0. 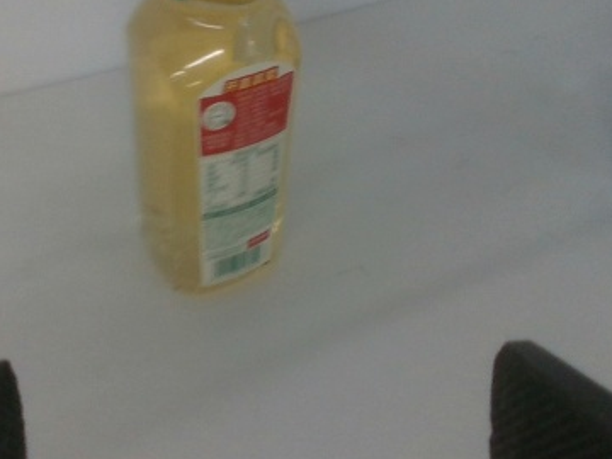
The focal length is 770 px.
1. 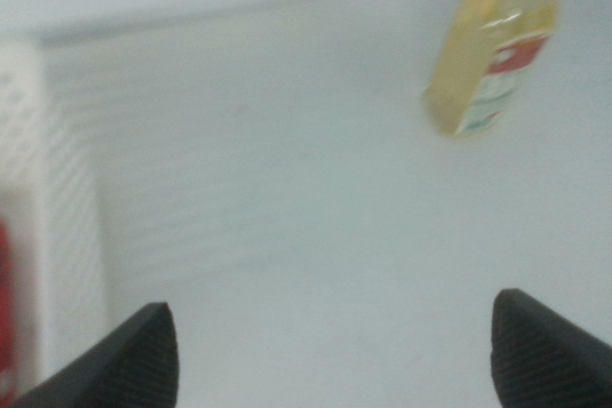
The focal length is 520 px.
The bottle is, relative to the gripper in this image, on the right.
